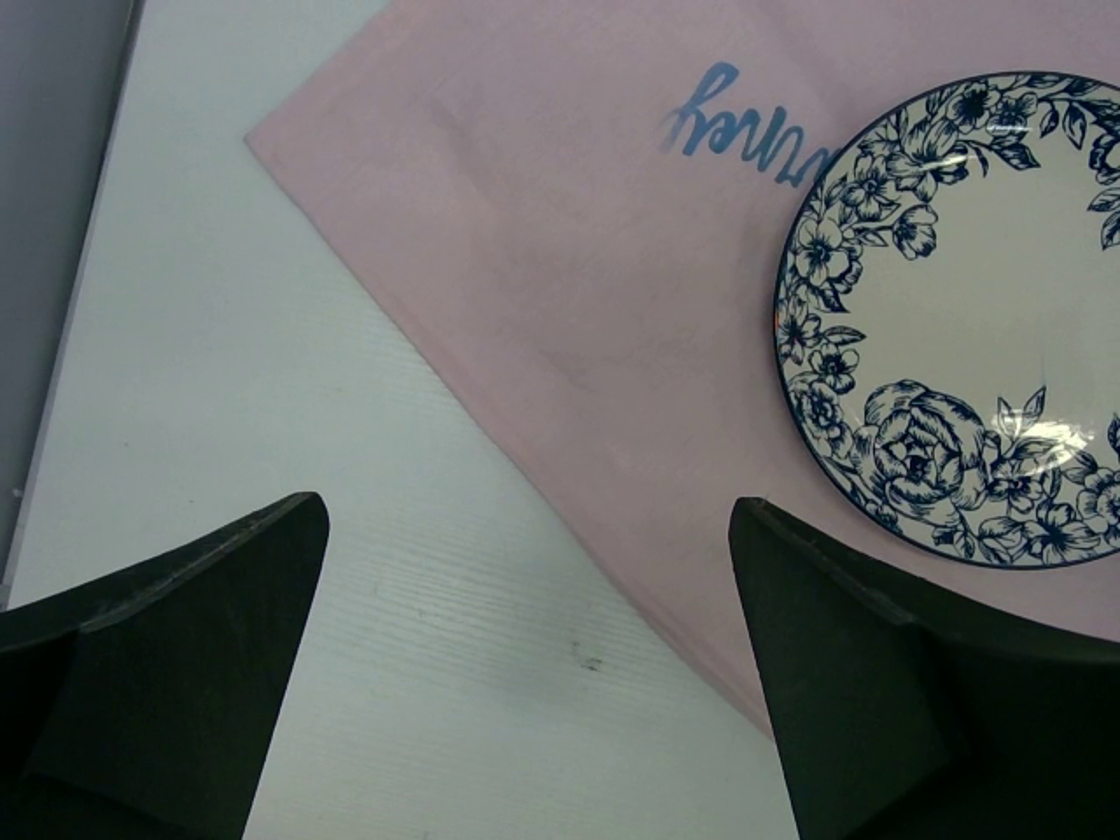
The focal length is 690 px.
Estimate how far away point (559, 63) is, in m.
0.319
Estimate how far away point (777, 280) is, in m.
0.298
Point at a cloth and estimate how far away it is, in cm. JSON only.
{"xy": [503, 161], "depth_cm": 32.0}
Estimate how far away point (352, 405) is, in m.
0.325
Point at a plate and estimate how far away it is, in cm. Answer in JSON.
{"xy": [947, 298], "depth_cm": 31.0}
